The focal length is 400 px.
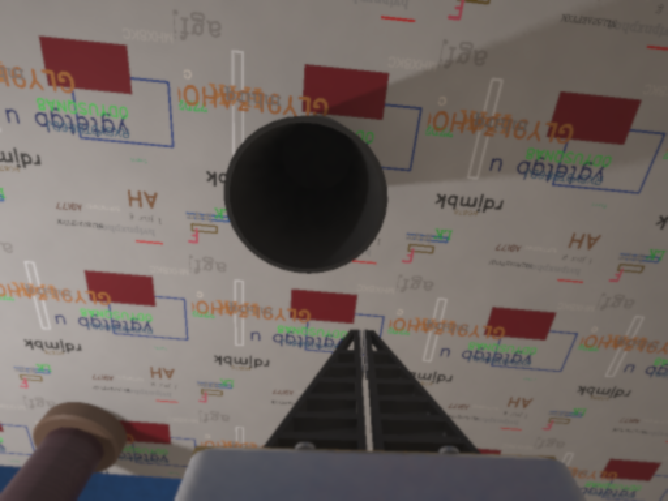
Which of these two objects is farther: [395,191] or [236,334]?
[236,334]

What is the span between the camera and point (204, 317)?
375 mm

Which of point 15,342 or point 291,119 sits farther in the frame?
point 15,342

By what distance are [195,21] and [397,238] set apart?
0.715 ft

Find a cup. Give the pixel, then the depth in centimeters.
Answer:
(305, 195), 30.5 centimeters

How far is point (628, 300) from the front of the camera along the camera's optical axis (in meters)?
0.361

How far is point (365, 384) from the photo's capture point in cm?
40.7

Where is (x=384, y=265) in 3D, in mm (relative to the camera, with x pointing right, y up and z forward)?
(44, -13, 349)

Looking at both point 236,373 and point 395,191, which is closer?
point 395,191

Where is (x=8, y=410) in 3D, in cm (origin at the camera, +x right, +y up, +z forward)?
(-35.1, -17.2, 42.9)

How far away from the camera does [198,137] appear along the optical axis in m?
0.304

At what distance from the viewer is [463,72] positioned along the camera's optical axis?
11.13 inches

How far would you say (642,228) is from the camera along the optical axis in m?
0.331

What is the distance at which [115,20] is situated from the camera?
0.271 meters

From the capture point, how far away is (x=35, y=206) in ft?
1.081

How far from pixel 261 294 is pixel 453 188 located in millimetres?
190

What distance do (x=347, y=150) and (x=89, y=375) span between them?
0.346 metres

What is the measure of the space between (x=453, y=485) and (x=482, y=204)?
10.79 inches
